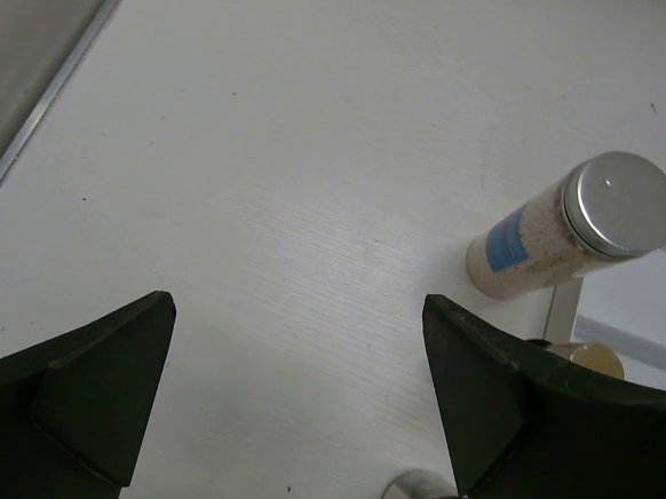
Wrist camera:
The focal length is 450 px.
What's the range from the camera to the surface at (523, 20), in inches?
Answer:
Maybe 17.9 in.
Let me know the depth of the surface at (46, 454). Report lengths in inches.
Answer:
It's about 3.1 in away.
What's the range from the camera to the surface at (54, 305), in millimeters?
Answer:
The camera is 336 mm from the surface at (54, 305).
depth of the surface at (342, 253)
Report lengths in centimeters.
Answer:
I'd say 37.1 cm.
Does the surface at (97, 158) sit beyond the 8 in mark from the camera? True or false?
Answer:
true
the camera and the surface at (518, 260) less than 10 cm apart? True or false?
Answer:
false
